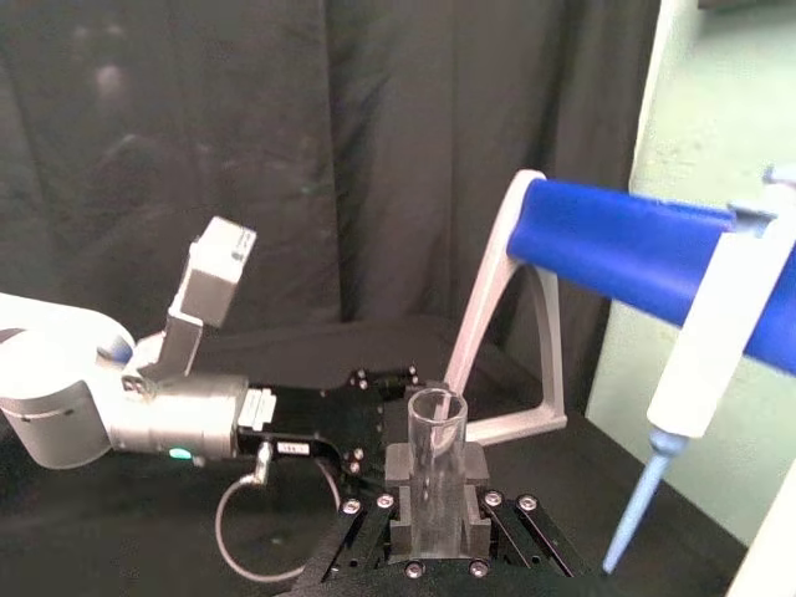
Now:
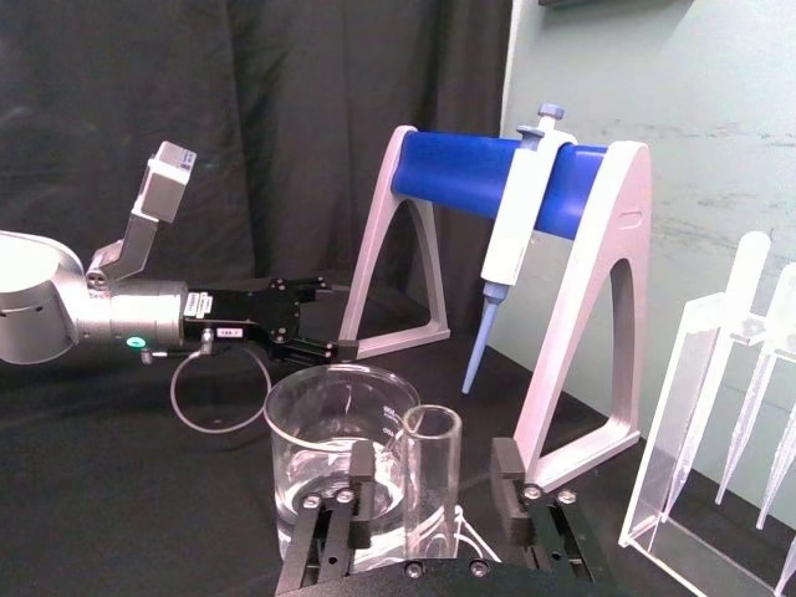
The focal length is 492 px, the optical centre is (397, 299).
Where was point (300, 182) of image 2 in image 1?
[395, 218]
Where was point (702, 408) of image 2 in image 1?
out of view
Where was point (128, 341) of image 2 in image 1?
[171, 452]
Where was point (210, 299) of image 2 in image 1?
[274, 399]
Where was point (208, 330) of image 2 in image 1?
[266, 445]
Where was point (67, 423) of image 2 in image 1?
[111, 521]
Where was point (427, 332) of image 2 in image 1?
[539, 419]
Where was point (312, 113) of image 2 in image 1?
[413, 143]
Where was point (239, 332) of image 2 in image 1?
[305, 449]
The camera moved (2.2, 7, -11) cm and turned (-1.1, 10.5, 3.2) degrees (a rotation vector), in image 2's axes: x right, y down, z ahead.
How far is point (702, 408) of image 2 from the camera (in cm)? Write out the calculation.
In image 1: out of view, so can't triangulate
Depth by eye ≈ 31.6 cm
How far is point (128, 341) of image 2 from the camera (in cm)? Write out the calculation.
In image 1: (171, 452)
Lens distortion: small
With the camera's turn undone = (171, 452) rotated by (1.1, -10.5, -3.2) degrees = (62, 474)
Parallax in y = 474 - 341 = 133 px
Pixels from centre = 474 - 299 = 175 px
Depth = (focal length × move down - pixels from centre × move ahead) / parallax = (492 × 7 - 175 × (-11)) / 133 = (3444 - (-1925)) / 133 = 5369 / 133 = 40.4 cm
